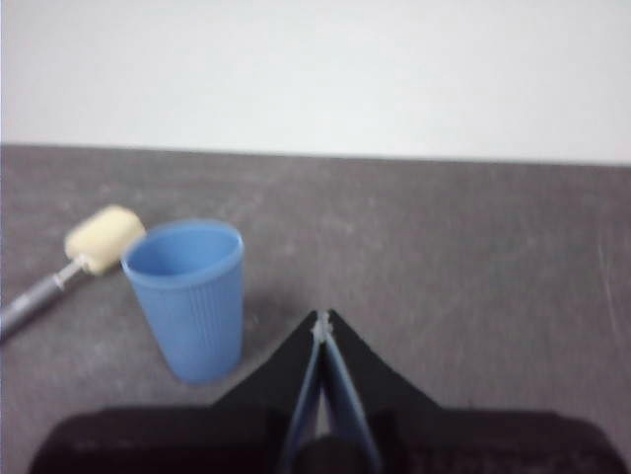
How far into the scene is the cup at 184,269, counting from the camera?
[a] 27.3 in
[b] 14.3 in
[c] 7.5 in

b

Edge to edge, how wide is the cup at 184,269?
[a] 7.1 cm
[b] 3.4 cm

a

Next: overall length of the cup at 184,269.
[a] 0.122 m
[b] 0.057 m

a

